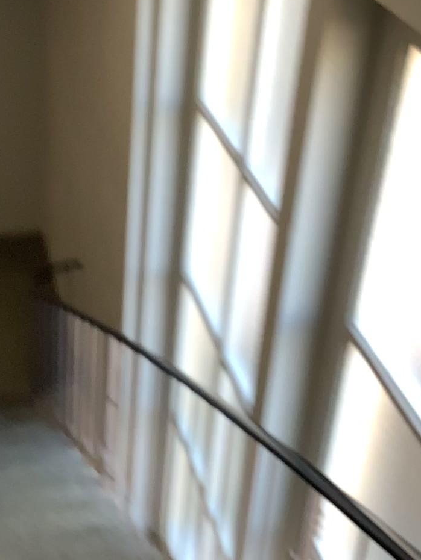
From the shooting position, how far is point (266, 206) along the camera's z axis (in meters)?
3.52

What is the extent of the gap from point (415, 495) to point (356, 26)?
48.4 inches

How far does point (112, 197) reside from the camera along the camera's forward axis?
492 centimetres

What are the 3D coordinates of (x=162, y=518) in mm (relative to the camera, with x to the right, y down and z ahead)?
(-188, 921, 3797)

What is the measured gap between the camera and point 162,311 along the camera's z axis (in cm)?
495

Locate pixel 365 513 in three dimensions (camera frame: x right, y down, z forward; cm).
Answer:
(43, 65, 279)

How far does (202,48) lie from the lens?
4.03m

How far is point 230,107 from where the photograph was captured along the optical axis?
376 cm

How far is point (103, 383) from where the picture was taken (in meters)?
4.63

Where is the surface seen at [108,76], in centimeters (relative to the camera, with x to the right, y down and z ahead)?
(-51, -102, 478)

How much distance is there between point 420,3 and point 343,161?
0.71 metres

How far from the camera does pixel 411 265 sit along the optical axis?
272cm

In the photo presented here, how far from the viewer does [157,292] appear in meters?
4.91

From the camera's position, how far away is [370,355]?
2.75 meters
